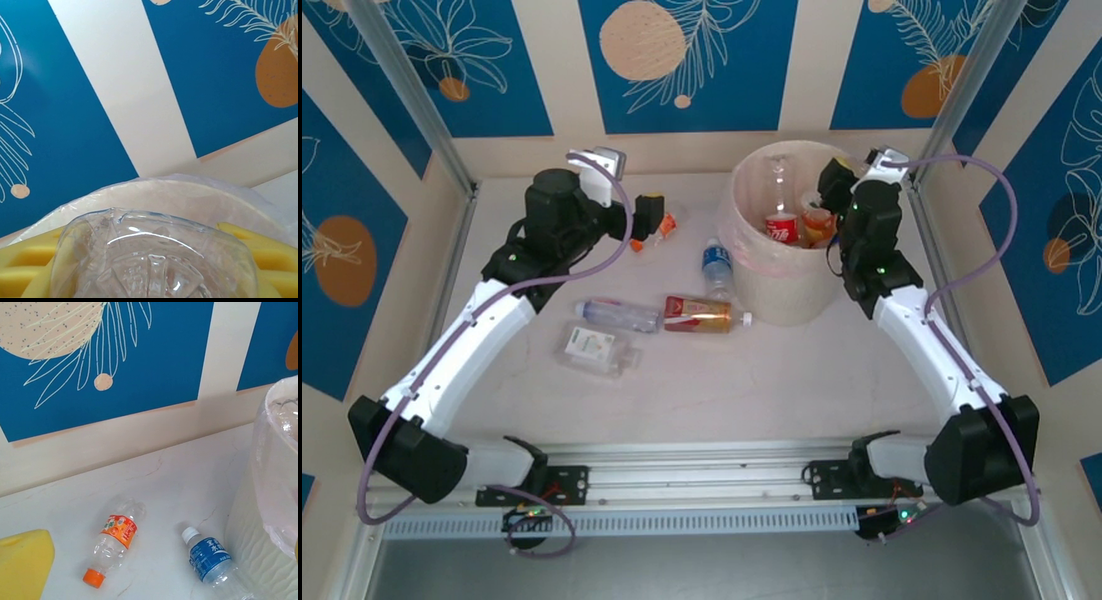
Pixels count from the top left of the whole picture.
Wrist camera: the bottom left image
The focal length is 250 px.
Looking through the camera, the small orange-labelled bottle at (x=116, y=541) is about 0.40 metres away.
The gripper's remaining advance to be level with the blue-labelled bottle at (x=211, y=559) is 0.20 metres.
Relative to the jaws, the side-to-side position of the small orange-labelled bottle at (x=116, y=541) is 0.09 metres left.
